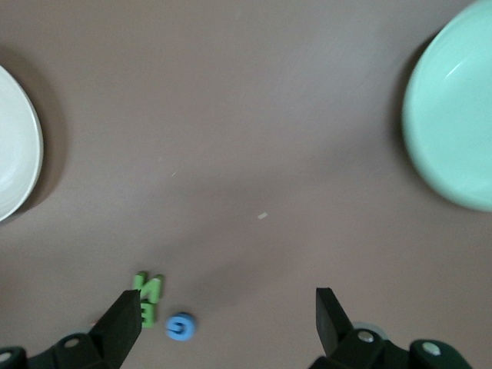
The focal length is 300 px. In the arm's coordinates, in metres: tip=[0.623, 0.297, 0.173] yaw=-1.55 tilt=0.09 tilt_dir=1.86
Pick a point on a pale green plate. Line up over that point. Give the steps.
Pale green plate: at (448, 96)
Going straight down, the gripper lands at: (249, 217)
Offset right in the image ≈ 0.206 m
Offset up in the image ≈ 0.129 m
Image right, in the arm's axes = (cos(yaw), sin(yaw)) = (cos(-1.55), sin(-1.55)) = (0.021, -1.000)
Image up, in the arm's axes = (-sin(yaw), cos(yaw)) = (1.000, 0.021)
Move = offset right · image right + offset up · image up = 0.206 · (0.021, -1.000) + 0.129 · (1.000, 0.021) = (0.133, -0.203) m
Target = tip + move = (0.623, 0.297) + (0.133, -0.203) = (0.756, 0.094) m
Distance to move = √(0.133² + (-0.203)²) = 0.243 m
Lined up before moving (within 0.02 m)? 0.243 ≥ 0.02, so no
